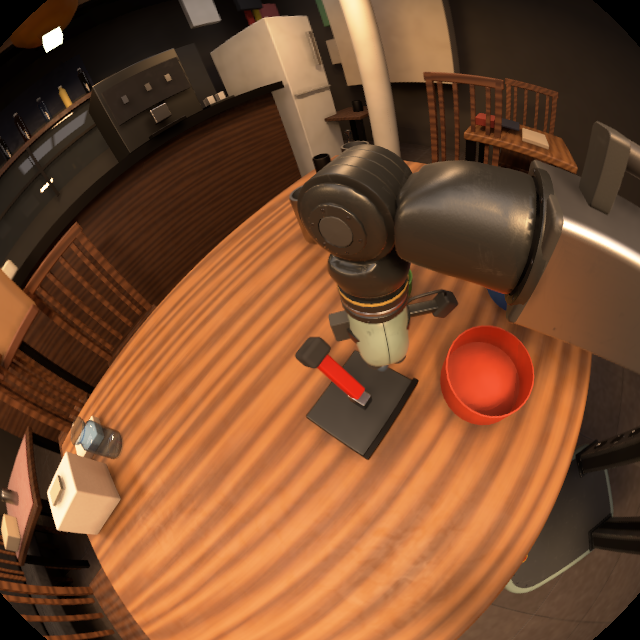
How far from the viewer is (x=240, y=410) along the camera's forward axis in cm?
43.4

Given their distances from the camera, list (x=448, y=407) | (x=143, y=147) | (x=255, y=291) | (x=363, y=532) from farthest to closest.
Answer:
1. (x=143, y=147)
2. (x=255, y=291)
3. (x=448, y=407)
4. (x=363, y=532)

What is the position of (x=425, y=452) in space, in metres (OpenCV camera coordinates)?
(0.157, 0.197, 0.319)

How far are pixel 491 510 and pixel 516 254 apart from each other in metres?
0.38

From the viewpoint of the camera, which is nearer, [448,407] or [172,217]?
[448,407]

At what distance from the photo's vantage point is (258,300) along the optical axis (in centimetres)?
58.2

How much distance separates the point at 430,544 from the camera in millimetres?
234

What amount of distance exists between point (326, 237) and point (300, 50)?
288.4 cm

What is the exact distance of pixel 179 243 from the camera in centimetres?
175.8

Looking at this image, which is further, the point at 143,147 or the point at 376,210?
the point at 143,147

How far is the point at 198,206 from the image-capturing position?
5.729 ft

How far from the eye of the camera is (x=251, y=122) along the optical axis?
169.5 centimetres

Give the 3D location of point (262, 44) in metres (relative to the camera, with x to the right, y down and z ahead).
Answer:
(-0.529, -2.533, 1.284)

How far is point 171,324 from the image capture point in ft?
2.05

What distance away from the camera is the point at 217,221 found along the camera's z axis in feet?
6.39

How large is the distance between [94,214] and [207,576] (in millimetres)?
1954

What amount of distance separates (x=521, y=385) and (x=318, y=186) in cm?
42.1

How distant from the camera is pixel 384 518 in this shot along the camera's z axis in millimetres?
277

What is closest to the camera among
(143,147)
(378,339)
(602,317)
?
(602,317)

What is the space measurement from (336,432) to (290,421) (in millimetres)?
90

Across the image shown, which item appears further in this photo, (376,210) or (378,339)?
(378,339)

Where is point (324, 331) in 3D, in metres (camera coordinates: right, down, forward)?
(0.009, 0.022, 0.487)

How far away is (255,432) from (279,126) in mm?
2566
